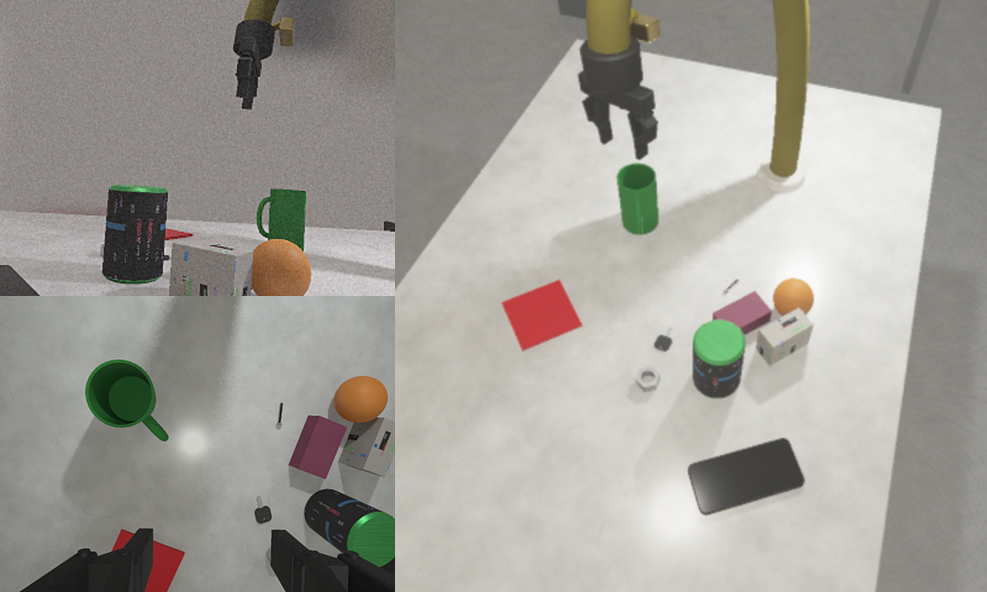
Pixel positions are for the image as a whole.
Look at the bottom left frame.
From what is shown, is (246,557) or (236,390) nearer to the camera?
(236,390)

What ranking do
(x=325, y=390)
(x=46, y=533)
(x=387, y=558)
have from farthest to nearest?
(x=325, y=390)
(x=46, y=533)
(x=387, y=558)

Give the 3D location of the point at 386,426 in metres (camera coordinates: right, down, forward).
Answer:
(0.262, -0.023, 0.375)

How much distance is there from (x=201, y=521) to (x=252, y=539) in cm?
8.8

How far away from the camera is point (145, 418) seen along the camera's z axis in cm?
29.1

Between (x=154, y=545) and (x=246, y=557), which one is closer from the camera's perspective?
(x=154, y=545)

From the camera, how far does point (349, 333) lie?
1.347 ft

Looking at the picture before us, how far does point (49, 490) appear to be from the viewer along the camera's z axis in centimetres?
37.8

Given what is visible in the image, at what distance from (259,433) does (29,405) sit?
0.324 meters

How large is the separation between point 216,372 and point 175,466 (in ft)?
0.489

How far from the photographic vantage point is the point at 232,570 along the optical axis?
1.414 feet

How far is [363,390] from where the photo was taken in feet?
1.180

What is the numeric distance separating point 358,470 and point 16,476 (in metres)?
0.513

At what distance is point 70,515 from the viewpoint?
38.6 centimetres

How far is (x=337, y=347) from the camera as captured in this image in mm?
410

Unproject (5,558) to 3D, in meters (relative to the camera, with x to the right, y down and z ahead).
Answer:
(-0.270, 0.162, 0.381)

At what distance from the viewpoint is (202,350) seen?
1.258ft

